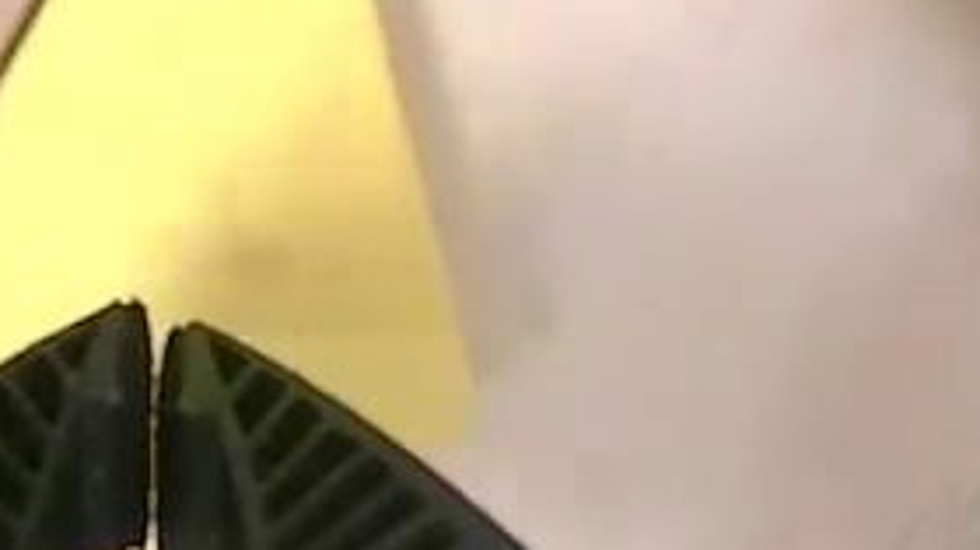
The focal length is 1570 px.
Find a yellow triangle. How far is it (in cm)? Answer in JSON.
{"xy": [187, 145], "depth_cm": 12.9}
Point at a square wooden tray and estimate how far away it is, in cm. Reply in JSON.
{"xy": [904, 253], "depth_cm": 13.8}
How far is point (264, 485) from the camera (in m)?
0.102
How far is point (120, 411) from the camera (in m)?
0.111
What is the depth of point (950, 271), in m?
0.139
